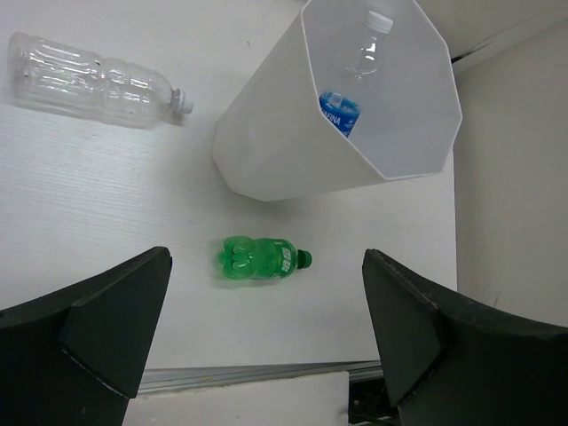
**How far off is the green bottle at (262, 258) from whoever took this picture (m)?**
Approx. 0.493 m.

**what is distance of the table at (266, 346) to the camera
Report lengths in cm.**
Approx. 54.6 cm.

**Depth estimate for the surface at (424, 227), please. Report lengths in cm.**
Approx. 78.7 cm.

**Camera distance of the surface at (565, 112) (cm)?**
Approx. 72.8 cm.

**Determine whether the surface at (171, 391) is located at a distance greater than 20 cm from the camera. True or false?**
True.

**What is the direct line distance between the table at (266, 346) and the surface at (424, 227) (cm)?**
Approx. 46.1 cm.

